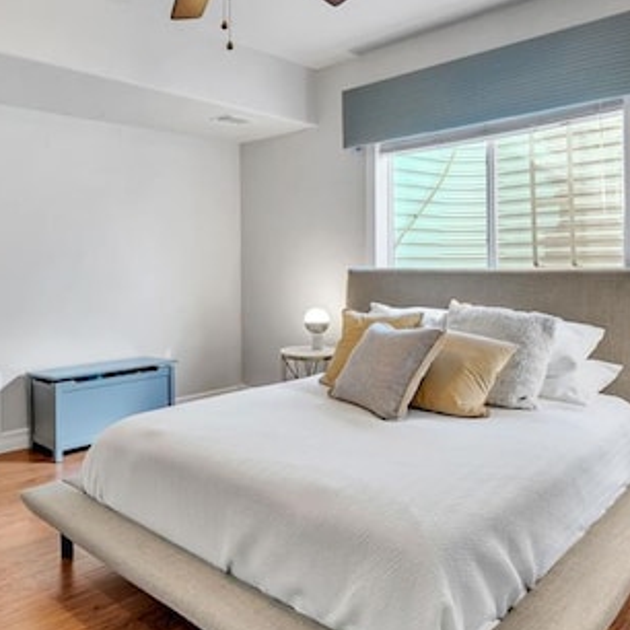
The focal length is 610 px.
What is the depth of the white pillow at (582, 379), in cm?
275.8
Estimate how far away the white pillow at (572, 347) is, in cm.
285.5
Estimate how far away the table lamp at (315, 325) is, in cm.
413.7
